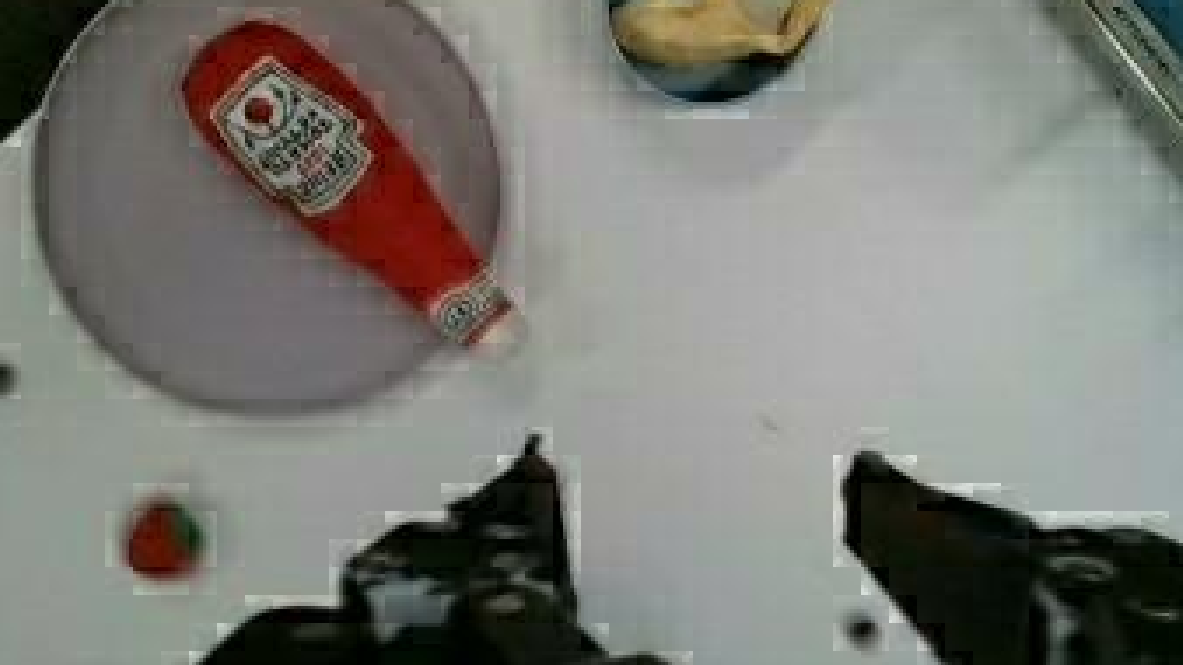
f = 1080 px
[request] Of the left or right border of the picture, which does the ketchup at pixel 344,187 sit nearer to?
A: left
B: right
[reply] A
[request] If you trim the photo inward from its left edge, which gets cut off first, the ketchup at pixel 344,187 or the strawberry at pixel 162,537?
A: the ketchup
B: the strawberry
[reply] B
[request] If paint floods the photo upward from the bottom, does the strawberry at pixel 162,537 stay clear of it longer than the ketchup at pixel 344,187?
A: yes
B: no
[reply] B
